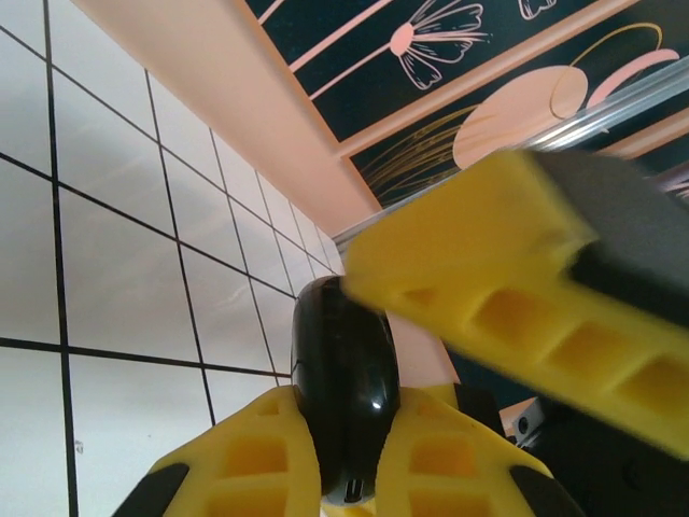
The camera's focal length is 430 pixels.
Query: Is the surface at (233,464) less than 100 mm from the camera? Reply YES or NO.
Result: YES.
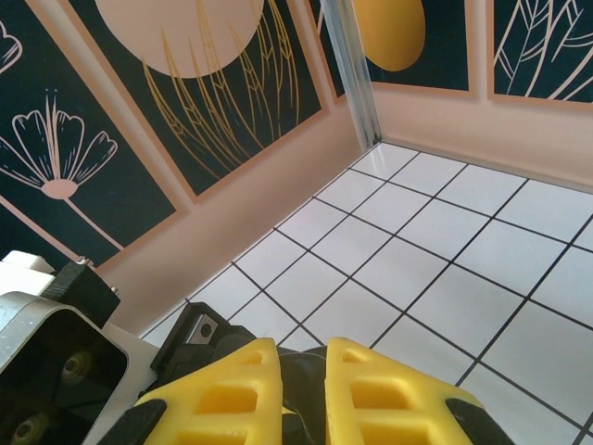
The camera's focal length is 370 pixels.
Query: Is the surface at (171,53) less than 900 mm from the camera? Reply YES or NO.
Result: YES.
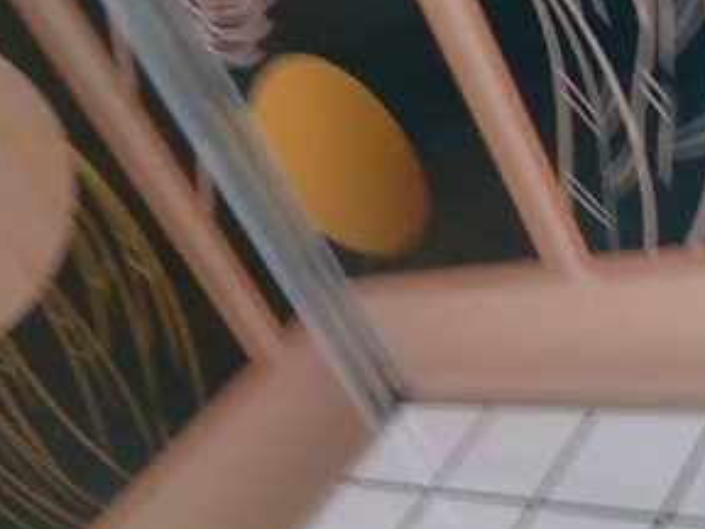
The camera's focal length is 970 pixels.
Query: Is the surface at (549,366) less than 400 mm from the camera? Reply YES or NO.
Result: NO.
